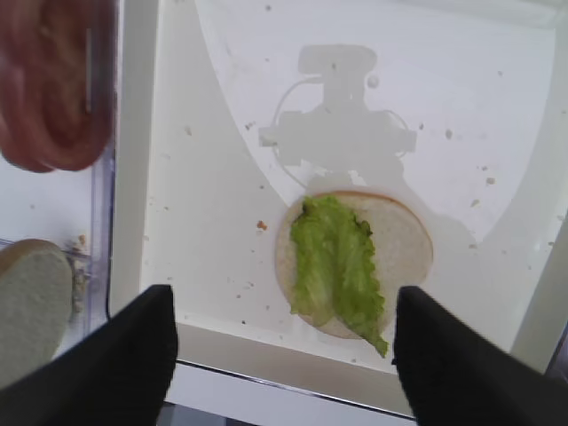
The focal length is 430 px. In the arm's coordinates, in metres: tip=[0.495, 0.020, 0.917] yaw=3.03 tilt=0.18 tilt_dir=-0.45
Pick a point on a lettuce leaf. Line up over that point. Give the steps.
Lettuce leaf: pixel (335, 281)
Spot straight below the gripper: (325, 184)
Error right in the picture ≈ 0.009 m
Error up in the picture ≈ -0.048 m
Picture right, in the arm's axes = (cos(yaw), sin(yaw)) = (cos(3.03), sin(3.03)) = (-0.994, 0.111)
Picture up, in the arm's axes = (-sin(yaw), cos(yaw)) = (-0.111, -0.994)
Move = error right · picture right + error up · picture up = 0.009 · (-0.994, 0.111) + (-0.048) · (-0.111, -0.994) = (-0.004, 0.049) m
Goal = tip + move = (0.495, 0.020) + (-0.004, 0.049) = (0.491, 0.069) m
Distance to move = √((-0.004)² + 0.049²) = 0.049 m
Lined up to begin with (within 0.02 m)? 0.049 ≥ 0.02, so no
